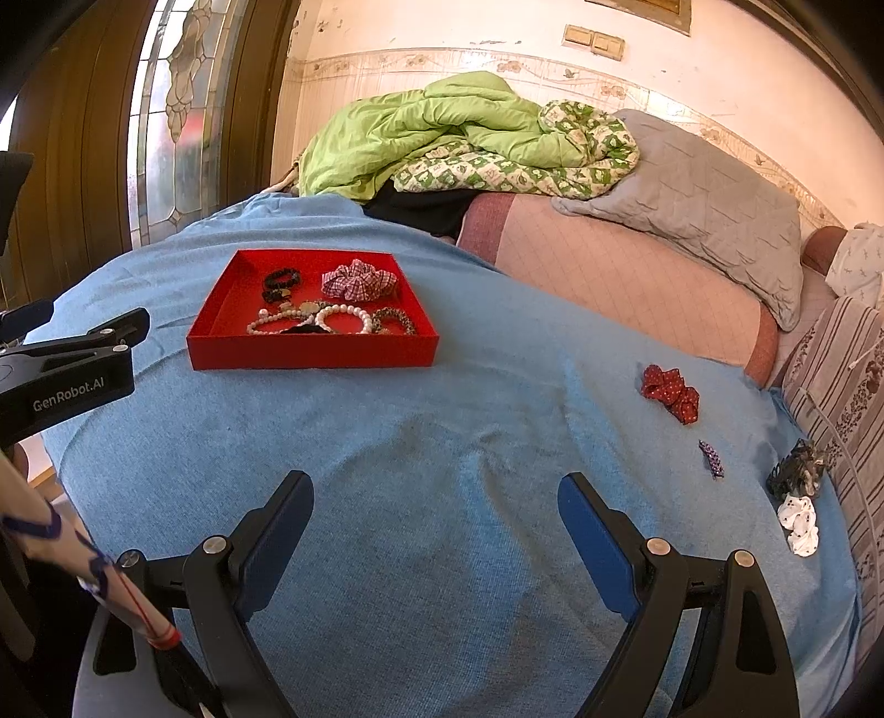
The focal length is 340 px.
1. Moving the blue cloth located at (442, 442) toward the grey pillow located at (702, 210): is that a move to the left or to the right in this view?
right
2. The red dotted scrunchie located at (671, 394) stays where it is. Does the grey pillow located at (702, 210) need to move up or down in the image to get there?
down
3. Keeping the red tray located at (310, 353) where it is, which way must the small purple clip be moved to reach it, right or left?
left
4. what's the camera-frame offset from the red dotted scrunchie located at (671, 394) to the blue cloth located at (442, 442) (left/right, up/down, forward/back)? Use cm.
left: 28.1, down: 3.1 and back: 8.3
